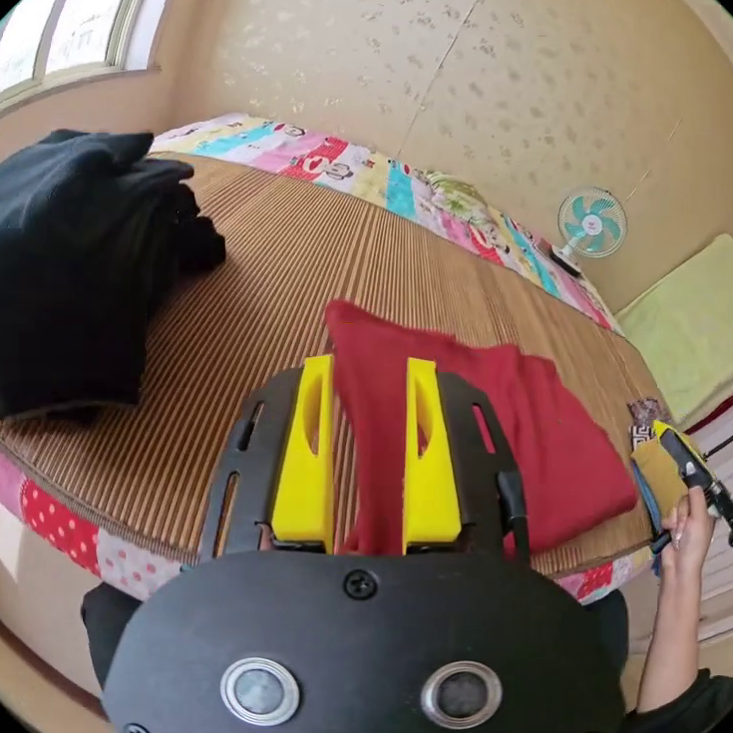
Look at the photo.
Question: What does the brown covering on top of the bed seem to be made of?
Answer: Bamboo or thin wooden strips.

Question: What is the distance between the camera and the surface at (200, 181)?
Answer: About 54.7 cm.

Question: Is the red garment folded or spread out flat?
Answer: It looks folded, lying on the bed.

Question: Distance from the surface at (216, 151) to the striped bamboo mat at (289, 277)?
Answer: About 74.3 cm.

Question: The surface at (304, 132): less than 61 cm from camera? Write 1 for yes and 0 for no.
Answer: 0

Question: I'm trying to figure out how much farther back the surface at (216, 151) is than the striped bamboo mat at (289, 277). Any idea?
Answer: About 27.1 cm.

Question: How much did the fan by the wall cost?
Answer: Can't tell from the photo.

